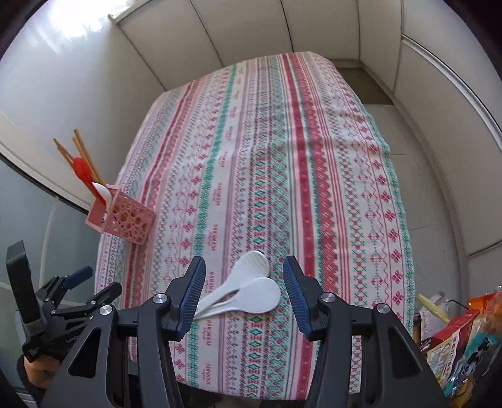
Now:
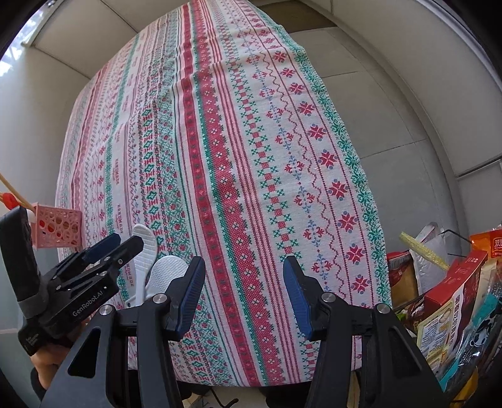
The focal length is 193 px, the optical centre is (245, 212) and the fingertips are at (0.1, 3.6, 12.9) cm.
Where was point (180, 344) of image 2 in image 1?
[244, 357]
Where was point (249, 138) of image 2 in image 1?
[348, 209]
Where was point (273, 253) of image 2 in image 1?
[350, 290]
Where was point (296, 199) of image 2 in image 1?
[371, 257]
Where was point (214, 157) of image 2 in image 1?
[321, 215]
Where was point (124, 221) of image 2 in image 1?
[220, 241]
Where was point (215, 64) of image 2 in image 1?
[326, 138]
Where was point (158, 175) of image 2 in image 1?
[269, 213]
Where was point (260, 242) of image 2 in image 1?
[344, 282]
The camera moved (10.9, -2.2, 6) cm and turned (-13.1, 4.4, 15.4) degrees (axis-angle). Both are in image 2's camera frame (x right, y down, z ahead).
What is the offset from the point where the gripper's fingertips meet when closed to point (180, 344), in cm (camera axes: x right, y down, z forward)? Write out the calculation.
Same point in image 1: (244, 357)
Lens distortion: too large to triangulate
Depth by eye ≈ 18.9 cm
Right of the camera ≈ -8.0 cm
Down from the camera ≈ 16.5 cm
From the fingertips = (right, down, depth) − fingertips = (-8.0, 16.5, 18.9) − (0.1, 3.6, 12.9) = (-8.1, 12.9, 6.0) cm
If I closed now, would that point be between the fingertips? no
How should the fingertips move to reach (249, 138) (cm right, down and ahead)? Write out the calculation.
Same point in image 1: (348, 209)
Lens distortion: too large to triangulate
Depth by eye ≈ 18.3 cm
Right of the camera ≈ 0.5 cm
Down from the camera ≈ -7.3 cm
From the fingertips = (right, down, depth) − fingertips = (0.5, -7.3, 18.3) − (0.1, 3.6, 12.9) = (0.4, -10.9, 5.4) cm
If I closed now, would that point be between the fingertips? no
